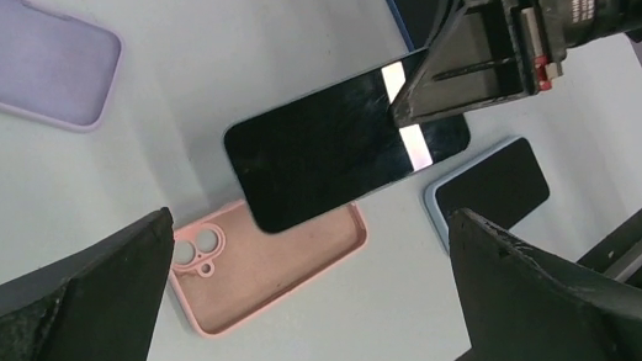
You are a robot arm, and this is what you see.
Tell me the along-axis distance from the gripper's tips to the lilac silicone case seen at [3, 53]. I need it in metres. A rough figure will do. Return JSON.
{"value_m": 0.16}
Need depth of the black phone seen at [308, 157] from the camera. I need it in metres. A rough figure will do. Return JSON.
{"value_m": 0.28}
How far would the fingers have to move in a straight line to touch the pink phone case seen at [240, 269]? I need it in metres. A rough figure will do. Return JSON.
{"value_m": 0.20}
